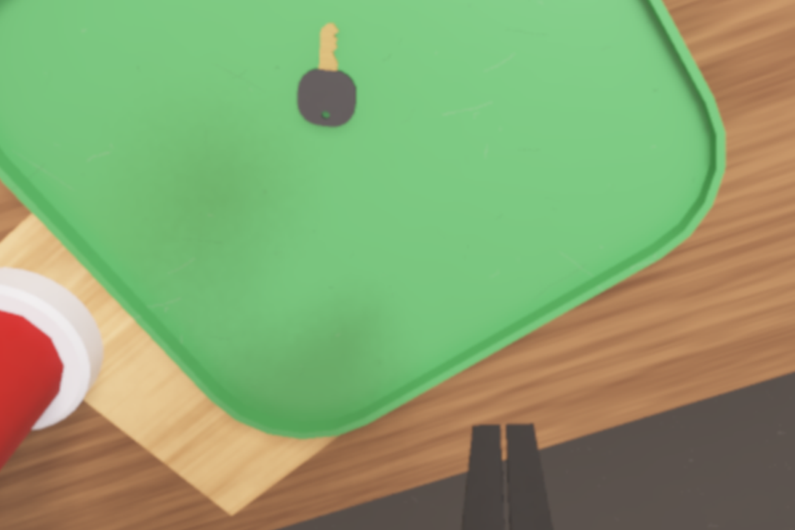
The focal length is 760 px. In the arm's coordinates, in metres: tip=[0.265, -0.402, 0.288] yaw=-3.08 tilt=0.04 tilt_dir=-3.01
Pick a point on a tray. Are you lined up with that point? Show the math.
Tray: at (451, 143)
Spot straight below the gripper: (474, 138)
Offset right in the picture ~ -0.011 m
Offset up in the picture ~ -0.002 m
Picture right, in the arm's axes = (cos(yaw), sin(yaw)) = (cos(-3.08), sin(-3.08)) = (-0.998, -0.062)
Picture up, in the arm's axes = (-sin(yaw), cos(yaw)) = (0.062, -0.998)
Move = offset right * picture right + offset up * picture up = -0.011 * (-0.998, -0.062) + (-0.002) * (0.062, -0.998) = (0.011, 0.003) m
Goal = tip + move = (0.265, -0.402) + (0.011, 0.003) = (0.276, -0.399) m
Length of the move = sqrt(0.011**2 + 0.003**2) = 0.011 m
Lined up (within 0.02 m)? 0.011 < 0.02, so yes
